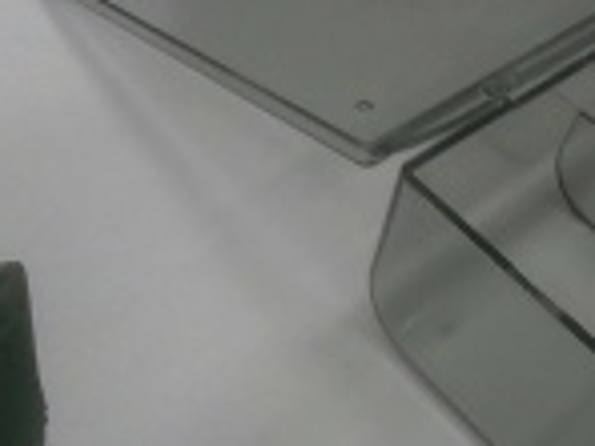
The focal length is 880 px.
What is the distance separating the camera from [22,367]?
0.280 ft

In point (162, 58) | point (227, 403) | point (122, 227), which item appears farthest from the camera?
point (162, 58)

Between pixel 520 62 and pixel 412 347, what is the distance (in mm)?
59

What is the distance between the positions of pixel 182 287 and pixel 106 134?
0.04 metres

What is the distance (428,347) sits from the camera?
164 millimetres

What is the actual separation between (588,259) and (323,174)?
0.06 metres

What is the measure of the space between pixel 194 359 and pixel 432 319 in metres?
0.05

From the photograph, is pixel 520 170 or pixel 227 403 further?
pixel 520 170

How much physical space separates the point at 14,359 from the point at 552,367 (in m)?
0.09

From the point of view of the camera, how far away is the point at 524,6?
252 millimetres

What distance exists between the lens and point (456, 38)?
0.24 metres

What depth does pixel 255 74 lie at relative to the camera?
219 mm

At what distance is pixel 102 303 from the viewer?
0.17 metres

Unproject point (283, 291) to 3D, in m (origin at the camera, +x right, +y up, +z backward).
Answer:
(-0.003, -0.014, -0.181)

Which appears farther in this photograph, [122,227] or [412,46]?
[412,46]

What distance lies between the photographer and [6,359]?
0.08 metres

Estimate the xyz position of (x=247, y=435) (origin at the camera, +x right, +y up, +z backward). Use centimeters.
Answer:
(-0.9, -3.9, -16.0)

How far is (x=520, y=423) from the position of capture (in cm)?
15.3

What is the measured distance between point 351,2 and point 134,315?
11.4cm

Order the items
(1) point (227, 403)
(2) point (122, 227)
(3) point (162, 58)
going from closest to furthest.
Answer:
(1) point (227, 403), (2) point (122, 227), (3) point (162, 58)

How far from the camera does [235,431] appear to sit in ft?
0.53

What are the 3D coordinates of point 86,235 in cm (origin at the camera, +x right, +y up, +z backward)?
(-4.3, -0.3, -18.2)

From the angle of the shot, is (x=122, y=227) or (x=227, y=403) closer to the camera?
(x=227, y=403)
